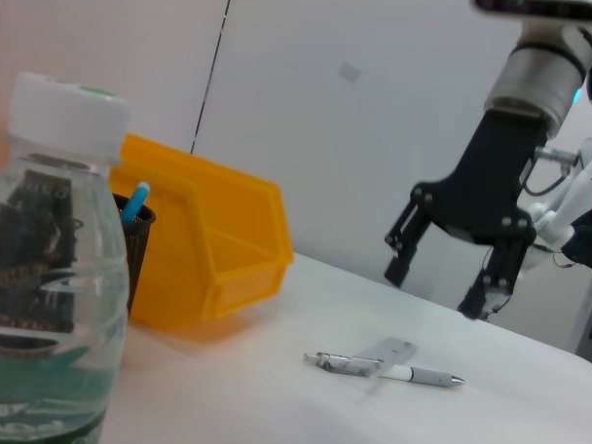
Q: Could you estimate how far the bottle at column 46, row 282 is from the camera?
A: 164 mm
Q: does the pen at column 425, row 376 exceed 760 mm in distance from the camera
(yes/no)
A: No
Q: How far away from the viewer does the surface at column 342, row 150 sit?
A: 831 mm
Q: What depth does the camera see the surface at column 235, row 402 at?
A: 384 mm
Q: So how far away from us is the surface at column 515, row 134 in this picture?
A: 430 mm
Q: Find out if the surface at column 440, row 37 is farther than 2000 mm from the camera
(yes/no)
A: No
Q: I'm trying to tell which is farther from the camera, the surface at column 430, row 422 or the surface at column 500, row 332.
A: The surface at column 500, row 332
